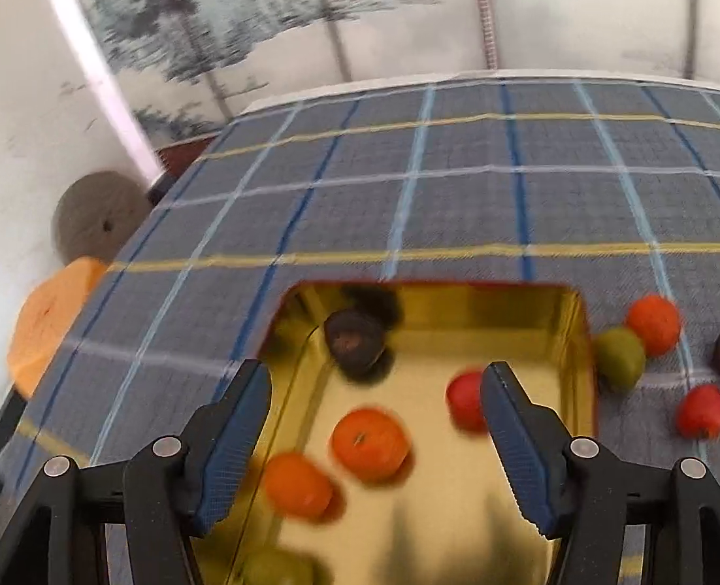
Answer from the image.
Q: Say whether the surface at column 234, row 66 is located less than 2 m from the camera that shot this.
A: yes
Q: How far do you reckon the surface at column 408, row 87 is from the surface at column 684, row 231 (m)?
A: roughly 0.423 m
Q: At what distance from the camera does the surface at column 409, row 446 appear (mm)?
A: It's 215 mm away.
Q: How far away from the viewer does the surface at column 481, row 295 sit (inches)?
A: I'd say 8.7 in.
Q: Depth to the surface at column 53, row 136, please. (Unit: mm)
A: The depth is 1149 mm.
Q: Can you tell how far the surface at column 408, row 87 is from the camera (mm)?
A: Roughly 525 mm from the viewpoint.
